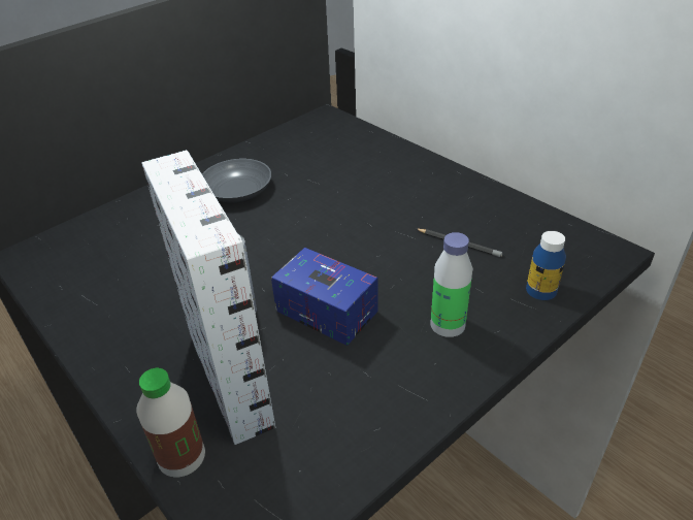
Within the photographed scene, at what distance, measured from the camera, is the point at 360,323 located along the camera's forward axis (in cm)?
85.8

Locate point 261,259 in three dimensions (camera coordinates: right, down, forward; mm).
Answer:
(-138, -1, 996)

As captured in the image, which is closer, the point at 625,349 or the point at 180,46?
the point at 180,46

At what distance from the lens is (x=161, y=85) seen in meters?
1.106

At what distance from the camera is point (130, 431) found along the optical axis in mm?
749

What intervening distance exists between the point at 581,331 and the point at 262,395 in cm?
84.5

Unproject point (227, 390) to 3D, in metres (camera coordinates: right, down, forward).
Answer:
(-0.130, 0.143, 0.669)

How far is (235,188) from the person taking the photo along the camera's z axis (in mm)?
1153

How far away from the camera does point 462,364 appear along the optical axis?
0.817 meters

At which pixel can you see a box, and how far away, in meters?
(212, 292), 0.581 meters

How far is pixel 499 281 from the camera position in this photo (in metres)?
0.938

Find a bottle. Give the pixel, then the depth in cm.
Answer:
(452, 287), 79.6 cm

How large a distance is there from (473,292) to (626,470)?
1.127 metres

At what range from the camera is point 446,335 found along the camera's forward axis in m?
0.854

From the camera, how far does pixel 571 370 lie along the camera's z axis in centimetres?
138.8

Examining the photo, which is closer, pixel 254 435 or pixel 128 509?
pixel 254 435

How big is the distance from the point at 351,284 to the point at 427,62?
2.098 feet

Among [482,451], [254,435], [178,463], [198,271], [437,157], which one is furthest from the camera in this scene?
[482,451]

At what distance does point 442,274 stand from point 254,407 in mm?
286
